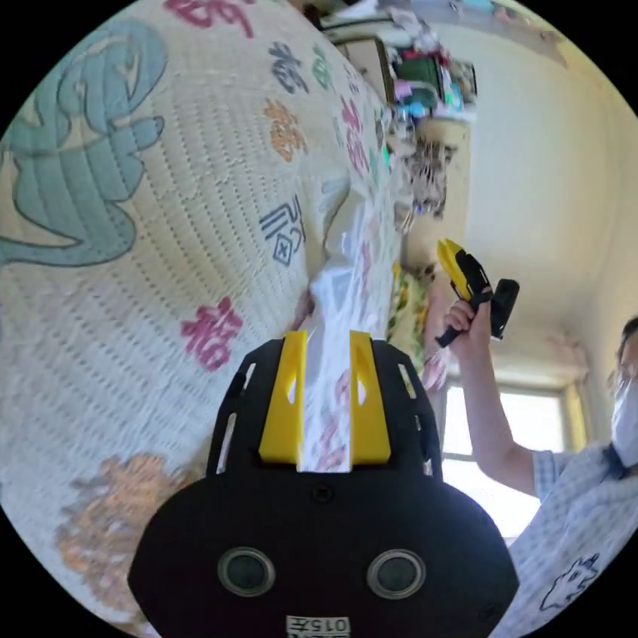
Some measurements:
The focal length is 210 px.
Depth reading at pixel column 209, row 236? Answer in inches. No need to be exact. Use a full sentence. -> Looking through the camera, pixel column 209, row 236 is about 5 in away.
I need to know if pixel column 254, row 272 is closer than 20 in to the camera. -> yes
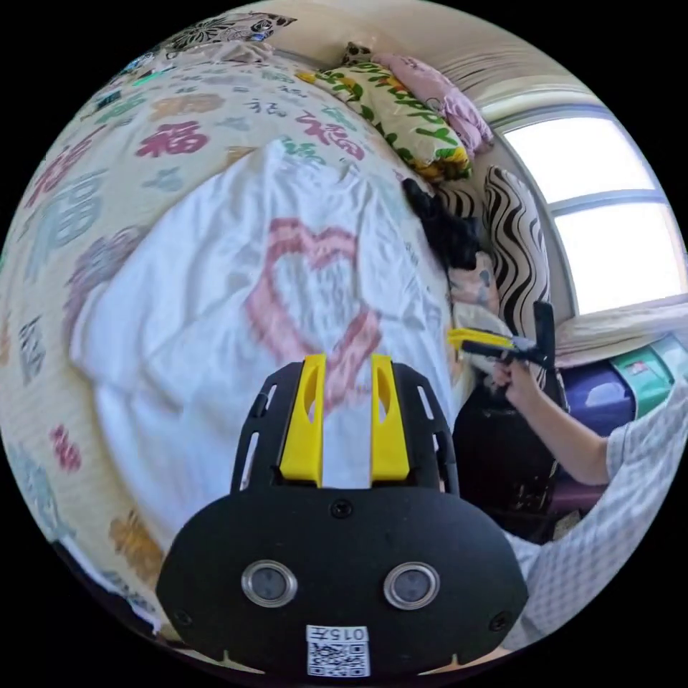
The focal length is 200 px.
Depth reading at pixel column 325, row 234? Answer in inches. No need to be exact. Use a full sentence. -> Looking through the camera, pixel column 325, row 234 is about 12 in away.
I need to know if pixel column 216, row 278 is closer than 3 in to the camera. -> no
